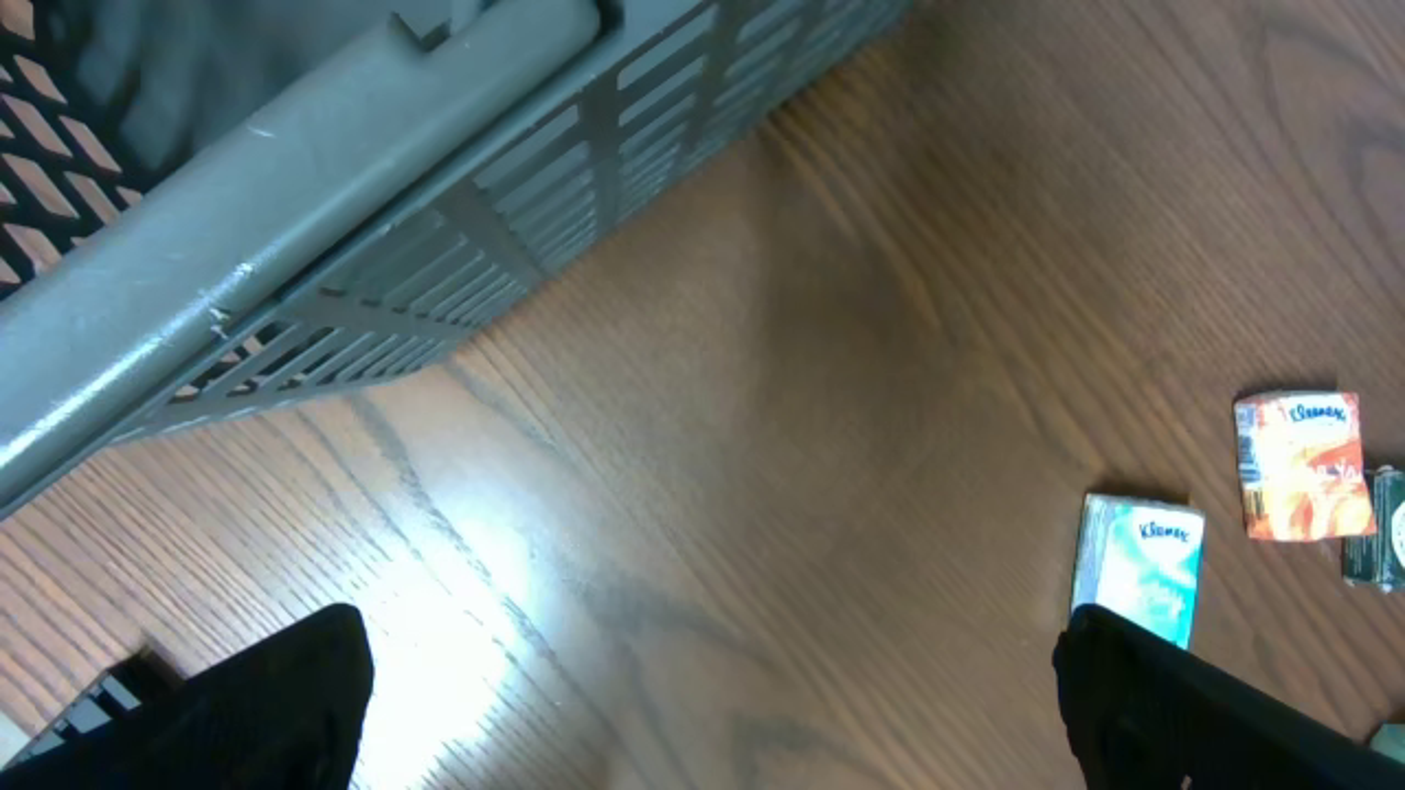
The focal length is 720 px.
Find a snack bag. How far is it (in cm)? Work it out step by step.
Position in the image: (1300, 426)
Edges: (1295, 394), (1311, 538)
Size in pixels = √((1311 − 1295)² + (538 − 394)²) = 145 px
True size ≈ 7.3 cm
Depth = focal length × true size / size in pixels = 720 × 7.3 / 145 = 36.2 cm
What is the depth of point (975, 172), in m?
0.370
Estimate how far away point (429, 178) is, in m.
0.123
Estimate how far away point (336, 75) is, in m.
0.108
